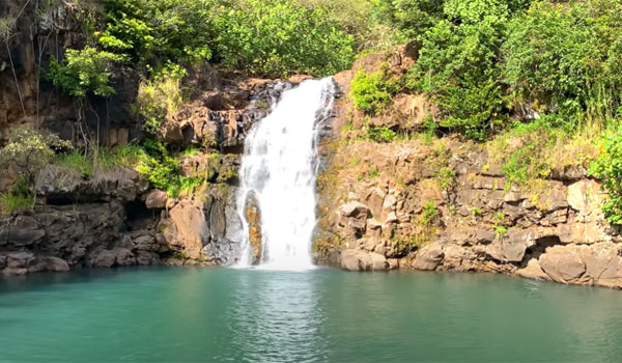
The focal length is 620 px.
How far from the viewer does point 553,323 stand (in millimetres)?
12602

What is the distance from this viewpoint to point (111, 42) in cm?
2319

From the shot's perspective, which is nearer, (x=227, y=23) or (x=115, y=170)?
(x=115, y=170)

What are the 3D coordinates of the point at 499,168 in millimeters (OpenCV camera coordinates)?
(5844, -402, 19297)

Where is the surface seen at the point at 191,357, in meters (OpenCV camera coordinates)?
(-2.02, 2.96, 10.46)

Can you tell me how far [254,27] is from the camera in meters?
30.3

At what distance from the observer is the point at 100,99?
23.2m

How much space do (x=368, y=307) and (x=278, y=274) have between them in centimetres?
545

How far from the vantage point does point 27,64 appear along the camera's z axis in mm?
21281

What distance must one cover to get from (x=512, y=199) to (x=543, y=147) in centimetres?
185

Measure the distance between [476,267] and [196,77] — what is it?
14.0m

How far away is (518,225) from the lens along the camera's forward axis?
18422mm

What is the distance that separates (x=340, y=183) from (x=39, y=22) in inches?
470

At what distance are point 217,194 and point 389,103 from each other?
715cm

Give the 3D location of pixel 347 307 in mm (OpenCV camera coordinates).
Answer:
(837, 2865, 14133)

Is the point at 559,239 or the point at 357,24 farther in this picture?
the point at 357,24

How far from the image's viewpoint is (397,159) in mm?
21078

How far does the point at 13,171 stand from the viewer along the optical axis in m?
20.3

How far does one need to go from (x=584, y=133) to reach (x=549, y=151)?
3.50 ft

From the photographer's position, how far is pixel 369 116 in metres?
23.1

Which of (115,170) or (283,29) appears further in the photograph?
(283,29)

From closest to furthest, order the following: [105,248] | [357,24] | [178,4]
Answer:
[105,248], [178,4], [357,24]

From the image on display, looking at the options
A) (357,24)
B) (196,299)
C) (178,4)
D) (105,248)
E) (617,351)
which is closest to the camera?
(617,351)
